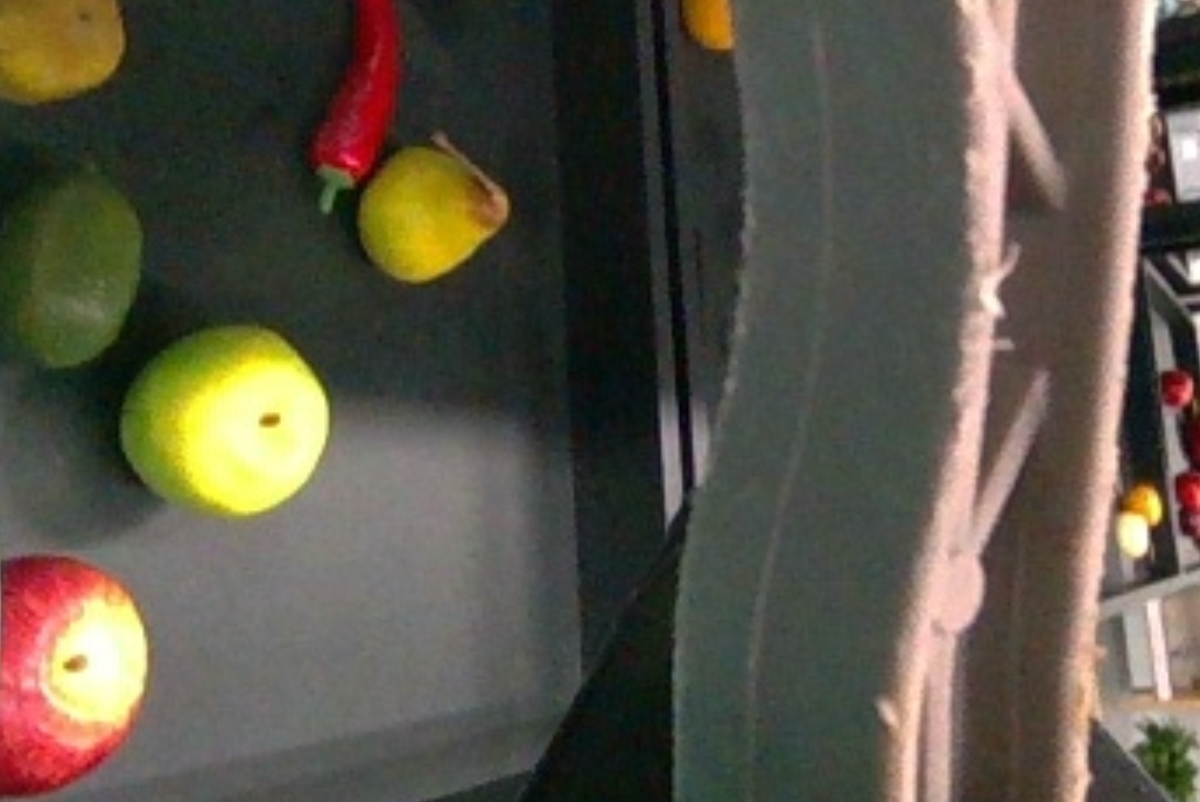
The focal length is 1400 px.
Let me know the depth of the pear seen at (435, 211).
Roughly 28.9 inches.
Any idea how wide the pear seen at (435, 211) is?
Roughly 2.8 inches.
